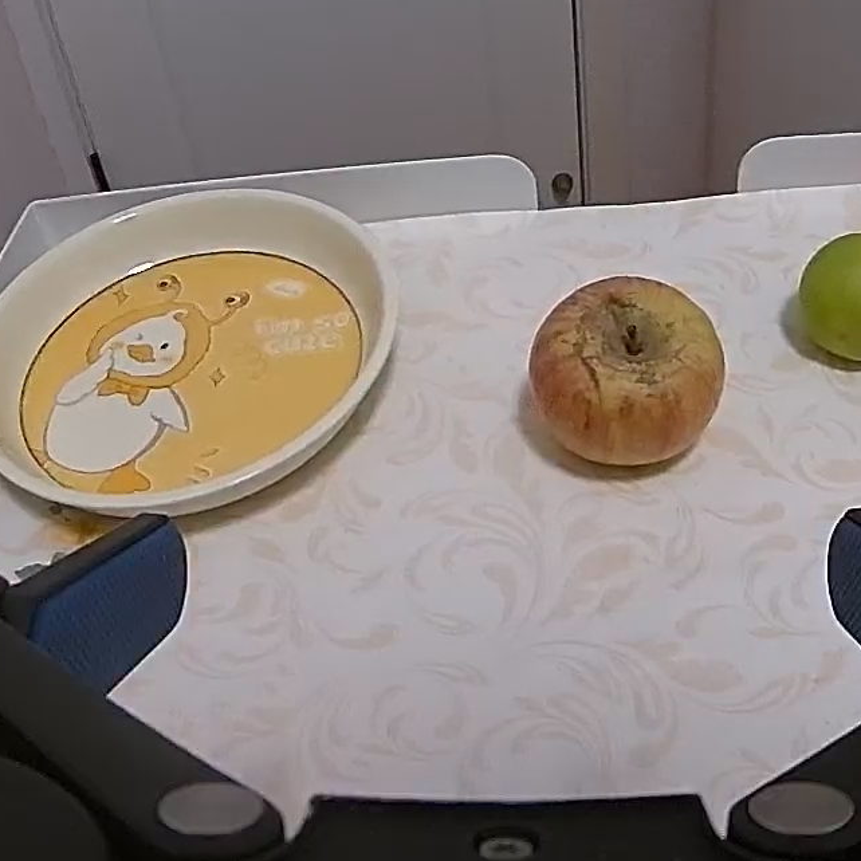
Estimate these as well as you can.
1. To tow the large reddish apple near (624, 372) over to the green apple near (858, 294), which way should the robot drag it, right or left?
right
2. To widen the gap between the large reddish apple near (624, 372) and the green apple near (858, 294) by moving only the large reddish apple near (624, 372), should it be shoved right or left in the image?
left
